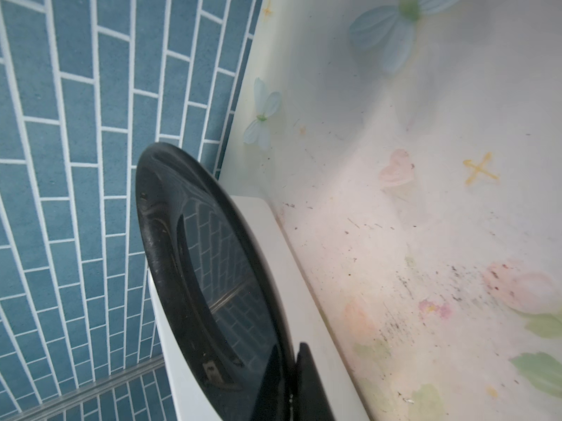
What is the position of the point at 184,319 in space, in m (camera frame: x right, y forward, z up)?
(-0.064, 0.157, -0.068)

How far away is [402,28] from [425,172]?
0.132m

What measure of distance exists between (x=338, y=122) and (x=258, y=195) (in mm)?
191

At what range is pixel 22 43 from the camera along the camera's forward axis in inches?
11.65

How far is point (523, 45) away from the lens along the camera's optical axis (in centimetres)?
16.9

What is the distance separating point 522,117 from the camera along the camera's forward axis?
0.170m

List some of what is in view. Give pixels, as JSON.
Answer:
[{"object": "black plate", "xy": [207, 276]}]

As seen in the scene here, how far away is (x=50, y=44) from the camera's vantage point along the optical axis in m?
0.308

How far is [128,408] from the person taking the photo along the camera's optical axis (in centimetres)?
76.9

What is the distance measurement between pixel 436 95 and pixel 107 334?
895 millimetres

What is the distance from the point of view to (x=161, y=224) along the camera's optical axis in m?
0.152

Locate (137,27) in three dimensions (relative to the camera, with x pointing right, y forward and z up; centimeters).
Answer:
(-19.6, 34.1, 23.4)

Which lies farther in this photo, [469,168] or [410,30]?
[410,30]

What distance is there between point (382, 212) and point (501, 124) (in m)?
0.114

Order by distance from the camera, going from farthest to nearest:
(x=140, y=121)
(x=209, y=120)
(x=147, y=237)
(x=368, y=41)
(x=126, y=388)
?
(x=126, y=388), (x=209, y=120), (x=140, y=121), (x=368, y=41), (x=147, y=237)

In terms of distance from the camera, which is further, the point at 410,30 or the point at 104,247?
the point at 104,247

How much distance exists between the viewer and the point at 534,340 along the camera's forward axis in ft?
0.552

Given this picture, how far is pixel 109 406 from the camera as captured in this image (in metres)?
0.759
